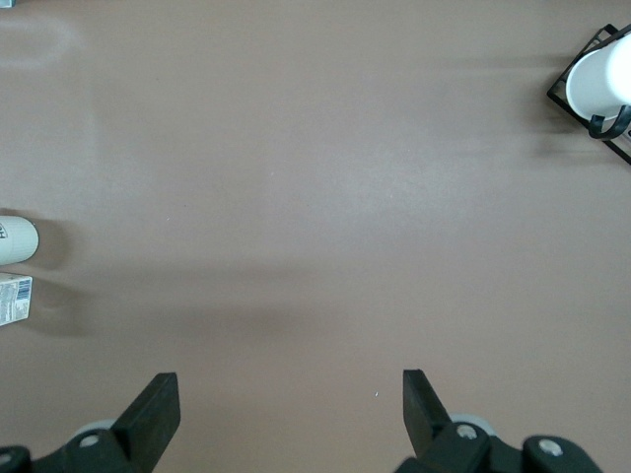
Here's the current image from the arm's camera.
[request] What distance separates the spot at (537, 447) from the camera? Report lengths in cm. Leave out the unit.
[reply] 9.6
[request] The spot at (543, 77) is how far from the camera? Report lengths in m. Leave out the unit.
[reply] 0.583
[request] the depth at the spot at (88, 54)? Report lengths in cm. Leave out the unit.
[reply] 60.6
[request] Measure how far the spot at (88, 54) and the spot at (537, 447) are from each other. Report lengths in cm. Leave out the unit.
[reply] 74.9
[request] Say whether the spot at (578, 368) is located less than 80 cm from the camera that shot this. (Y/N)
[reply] Y
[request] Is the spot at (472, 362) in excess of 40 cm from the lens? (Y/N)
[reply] Y
